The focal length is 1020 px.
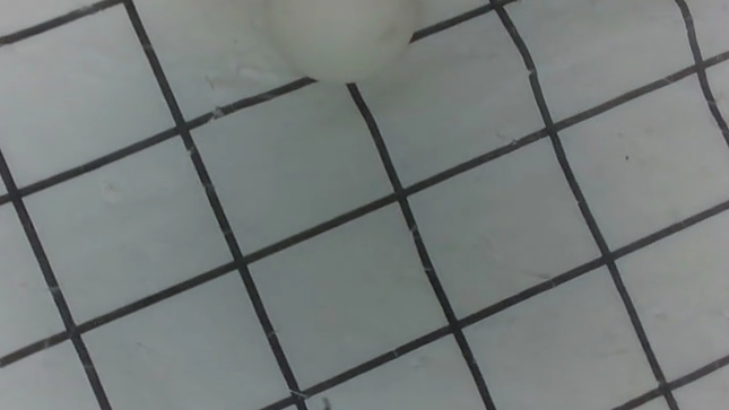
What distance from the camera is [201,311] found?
0.867ft

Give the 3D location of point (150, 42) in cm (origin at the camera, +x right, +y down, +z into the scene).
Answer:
(-5.7, -4.4, 27.0)

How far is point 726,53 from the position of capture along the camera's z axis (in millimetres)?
305

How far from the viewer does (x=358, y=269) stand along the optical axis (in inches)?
10.81

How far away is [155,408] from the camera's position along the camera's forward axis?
259 millimetres

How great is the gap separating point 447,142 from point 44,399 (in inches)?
5.01

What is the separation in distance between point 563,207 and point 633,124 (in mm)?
32

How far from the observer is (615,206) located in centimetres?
29.3

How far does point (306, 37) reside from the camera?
10.14 inches

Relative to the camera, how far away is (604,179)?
11.53 inches

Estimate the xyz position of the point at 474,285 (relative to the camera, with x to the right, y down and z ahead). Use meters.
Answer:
(0.030, 0.022, 0.281)

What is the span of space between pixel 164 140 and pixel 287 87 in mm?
36

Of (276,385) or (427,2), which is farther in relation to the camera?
(427,2)

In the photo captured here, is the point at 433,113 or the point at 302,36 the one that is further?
the point at 433,113

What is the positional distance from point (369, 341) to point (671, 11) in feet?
0.423

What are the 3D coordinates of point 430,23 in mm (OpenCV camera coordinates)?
(18, -50, 287)

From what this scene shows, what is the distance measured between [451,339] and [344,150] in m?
0.059

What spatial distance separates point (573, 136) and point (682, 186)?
0.034m

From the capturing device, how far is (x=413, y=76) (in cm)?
28.4

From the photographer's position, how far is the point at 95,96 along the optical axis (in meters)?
0.265
